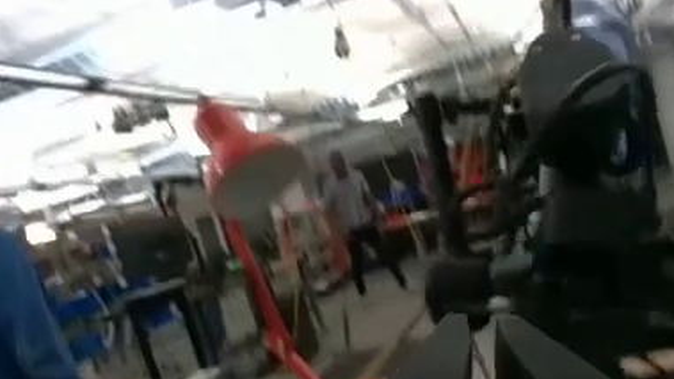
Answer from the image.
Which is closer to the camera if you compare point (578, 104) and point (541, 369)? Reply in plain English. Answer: Point (578, 104) and point (541, 369) differ in depth, and the closer of them is point (541, 369).
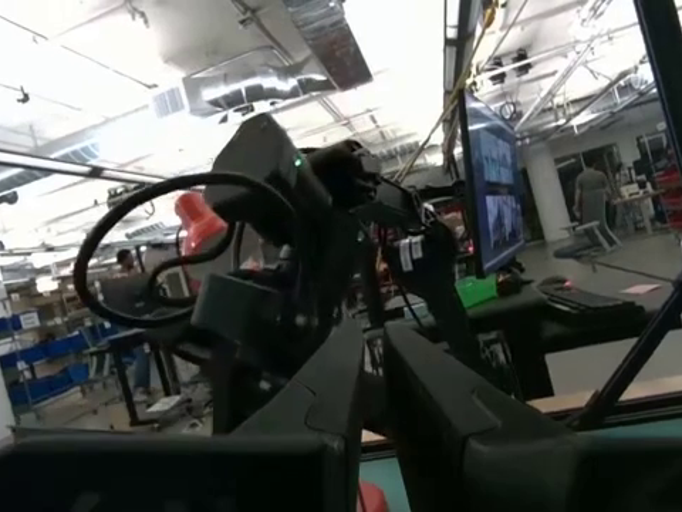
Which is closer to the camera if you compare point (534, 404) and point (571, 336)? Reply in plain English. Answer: Point (534, 404) and point (571, 336) differ in depth, and the closer of them is point (534, 404).
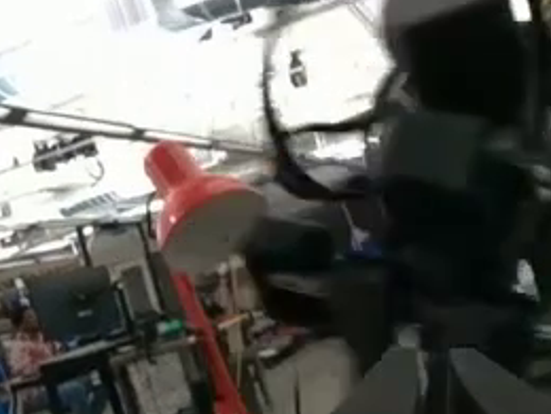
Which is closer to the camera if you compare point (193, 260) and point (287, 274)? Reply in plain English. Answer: Point (193, 260) and point (287, 274) differ in depth, and the closer of them is point (287, 274).
